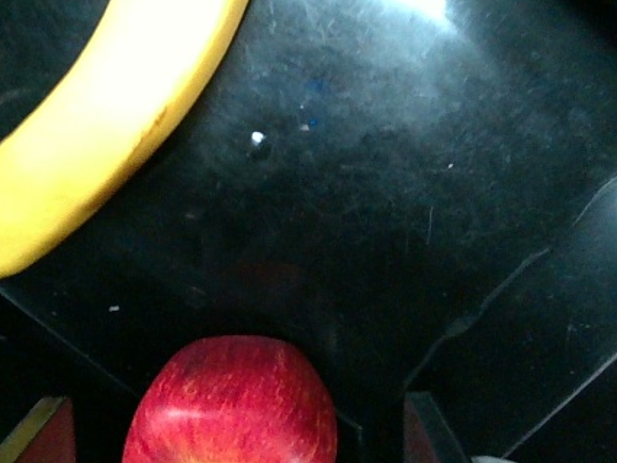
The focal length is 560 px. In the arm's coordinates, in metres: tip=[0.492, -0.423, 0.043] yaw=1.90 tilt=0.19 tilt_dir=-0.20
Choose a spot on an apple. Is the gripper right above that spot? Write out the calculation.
Apple: pixel (233, 434)
Going straight down, the gripper lands at: (242, 407)
Gap right in the picture ≈ -0.001 m
Gap up in the picture ≈ -0.001 m
Picture right, in the arm's axes = (cos(yaw), sin(yaw)) = (cos(1.90), sin(1.90)) = (-0.323, 0.946)
Picture up, in the arm's axes = (-sin(yaw), cos(yaw)) = (-0.946, -0.323)
Move = gap right * picture right + gap up * picture up = -0.001 * (-0.323, 0.946) + (-0.001) * (-0.946, -0.323) = (0.001, -0.001) m
Target = tip + move = (0.492, -0.423) + (0.001, -0.001) = (0.493, -0.424) m
Length of the move = sqrt(0.001^2 + (-0.001)^2) = 0.001 m
Lined up (within 0.02 m)? 0.001 < 0.02, so yes
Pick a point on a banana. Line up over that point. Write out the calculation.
Banana: pixel (154, 50)
Going straight down, the gripper lands at: (242, 407)
Gap right in the picture ≈ -0.022 m
Gap up in the picture ≈ 0.103 m
Picture right, in the arm's axes = (cos(yaw), sin(yaw)) = (cos(1.90), sin(1.90)) = (-0.323, 0.946)
Picture up, in the arm's axes = (-sin(yaw), cos(yaw)) = (-0.946, -0.323)
Move = gap right * picture right + gap up * picture up = -0.022 * (-0.323, 0.946) + 0.103 * (-0.946, -0.323) = (-0.090, -0.054) m
Target = tip + move = (0.492, -0.423) + (-0.090, -0.054) = (0.402, -0.477) m
Length of the move = sqrt((-0.090)^2 + (-0.054)^2) = 0.105 m
Lined up before the move (within 0.02 m)? 0.105 >= 0.02, so no
